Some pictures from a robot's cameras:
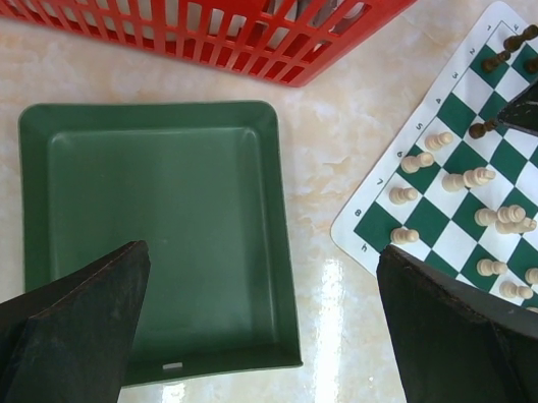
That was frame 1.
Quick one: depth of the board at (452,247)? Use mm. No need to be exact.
391mm.
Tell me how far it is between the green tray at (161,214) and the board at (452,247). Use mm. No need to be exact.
278mm.
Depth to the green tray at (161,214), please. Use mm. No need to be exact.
333mm.
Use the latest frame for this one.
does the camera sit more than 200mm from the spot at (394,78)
Yep.
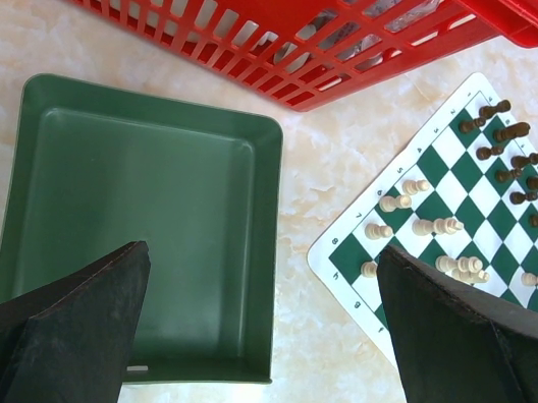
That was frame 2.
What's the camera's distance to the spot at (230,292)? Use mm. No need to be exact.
341mm.
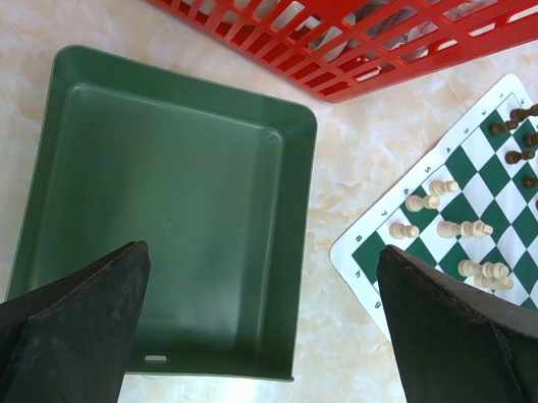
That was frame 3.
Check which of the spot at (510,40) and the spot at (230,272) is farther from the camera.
The spot at (230,272).
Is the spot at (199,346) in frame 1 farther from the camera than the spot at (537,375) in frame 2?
Yep.
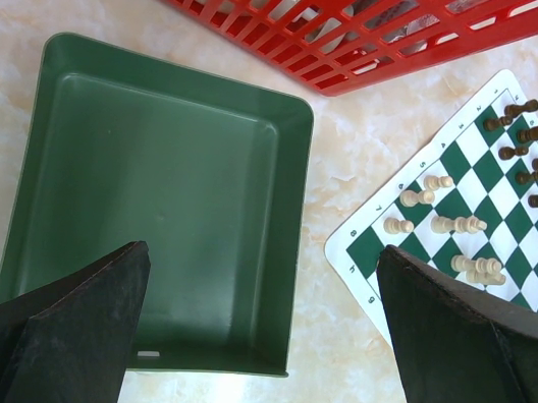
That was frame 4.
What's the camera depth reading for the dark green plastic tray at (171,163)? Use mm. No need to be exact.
312mm.
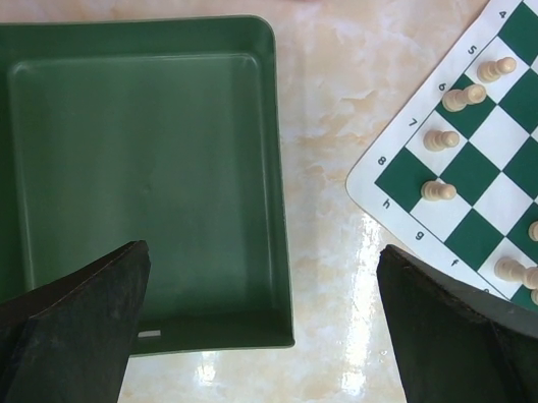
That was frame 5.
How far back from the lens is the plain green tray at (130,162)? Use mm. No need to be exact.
284mm.
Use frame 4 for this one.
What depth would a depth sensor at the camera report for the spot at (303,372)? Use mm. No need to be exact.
345mm.
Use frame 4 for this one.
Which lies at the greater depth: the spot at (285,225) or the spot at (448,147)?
The spot at (448,147).
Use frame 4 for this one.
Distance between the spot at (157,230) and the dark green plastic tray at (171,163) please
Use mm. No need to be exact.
54mm.
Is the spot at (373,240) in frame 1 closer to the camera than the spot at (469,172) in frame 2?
Yep.
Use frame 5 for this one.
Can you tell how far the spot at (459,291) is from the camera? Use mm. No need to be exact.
99mm.
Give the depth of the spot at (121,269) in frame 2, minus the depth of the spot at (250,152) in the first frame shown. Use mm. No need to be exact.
-235mm.
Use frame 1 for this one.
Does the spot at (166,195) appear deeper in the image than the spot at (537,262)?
Nope.
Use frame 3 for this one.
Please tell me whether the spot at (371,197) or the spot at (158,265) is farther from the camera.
The spot at (371,197).
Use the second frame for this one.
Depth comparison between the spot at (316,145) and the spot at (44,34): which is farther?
The spot at (316,145).
